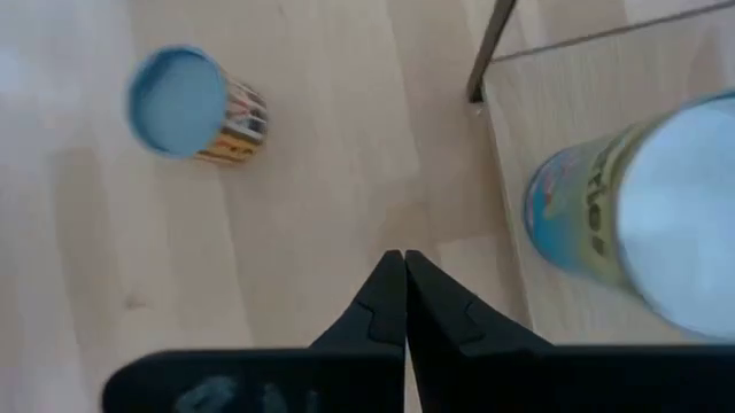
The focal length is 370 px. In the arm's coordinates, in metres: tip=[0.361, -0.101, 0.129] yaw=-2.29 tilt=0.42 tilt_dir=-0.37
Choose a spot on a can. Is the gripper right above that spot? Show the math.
Can: at (198, 113)
Spot straight below the gripper: (414, 239)
Gap right in the image ≈ -0.123 m
Gap up in the image ≈ 0.074 m
Image right, in the arm's axes = (cos(yaw), sin(yaw)) = (cos(-2.29), sin(-2.29)) = (-0.659, -0.752)
Image up, in the arm's axes = (-sin(yaw), cos(yaw)) = (0.752, -0.659)
Move = gap right × image right + gap up × image up = -0.123 × (-0.659, -0.752) + 0.074 × (0.752, -0.659) = (0.137, 0.044) m
Goal = tip + move = (0.361, -0.101) + (0.137, 0.044) = (0.498, -0.057) m
Distance to move = √(0.137² + 0.044²) = 0.144 m
Lined up (within 0.02 m)? 0.144 ≥ 0.02, so no
